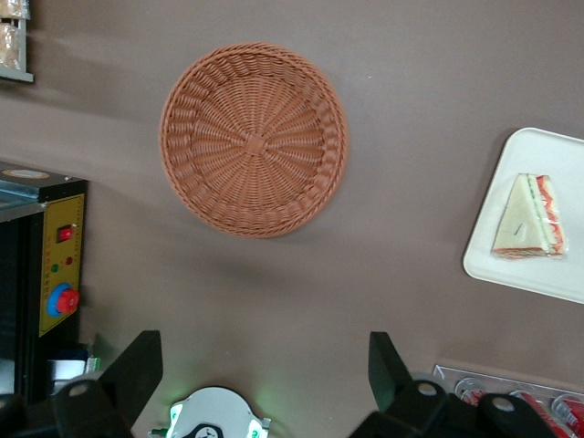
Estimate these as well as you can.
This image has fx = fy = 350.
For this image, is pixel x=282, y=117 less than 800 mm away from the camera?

Yes

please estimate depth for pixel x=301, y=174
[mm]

588 mm

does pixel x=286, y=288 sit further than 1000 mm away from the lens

No

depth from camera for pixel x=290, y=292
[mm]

653 mm

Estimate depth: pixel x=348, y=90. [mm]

568 mm

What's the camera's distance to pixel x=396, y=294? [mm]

645 mm

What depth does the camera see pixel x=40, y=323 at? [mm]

565 mm

